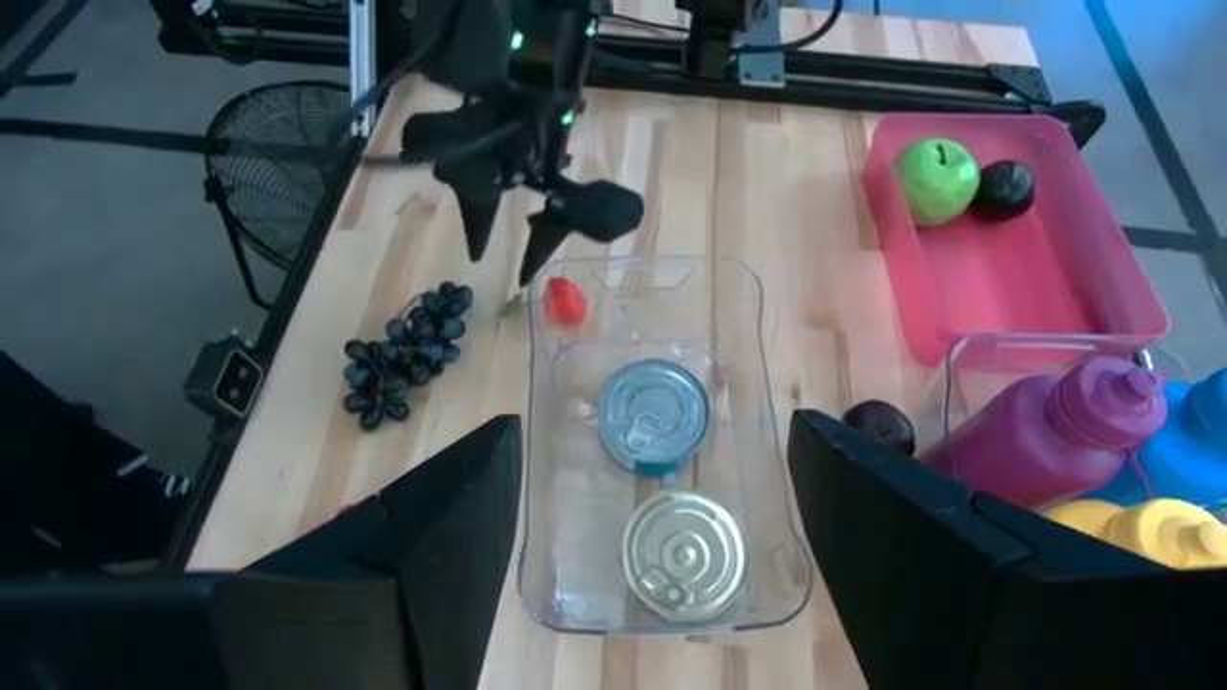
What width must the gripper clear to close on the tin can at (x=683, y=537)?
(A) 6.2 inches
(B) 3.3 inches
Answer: B
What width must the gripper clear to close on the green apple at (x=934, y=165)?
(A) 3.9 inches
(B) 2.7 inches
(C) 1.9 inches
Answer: B
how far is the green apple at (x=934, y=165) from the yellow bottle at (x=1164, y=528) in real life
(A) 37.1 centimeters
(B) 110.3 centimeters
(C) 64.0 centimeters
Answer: A
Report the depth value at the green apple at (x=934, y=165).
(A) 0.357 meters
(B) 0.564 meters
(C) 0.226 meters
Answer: B
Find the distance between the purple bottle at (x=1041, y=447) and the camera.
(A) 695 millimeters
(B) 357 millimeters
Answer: B
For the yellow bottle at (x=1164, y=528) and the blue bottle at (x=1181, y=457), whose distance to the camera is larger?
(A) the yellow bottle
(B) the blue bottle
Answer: B
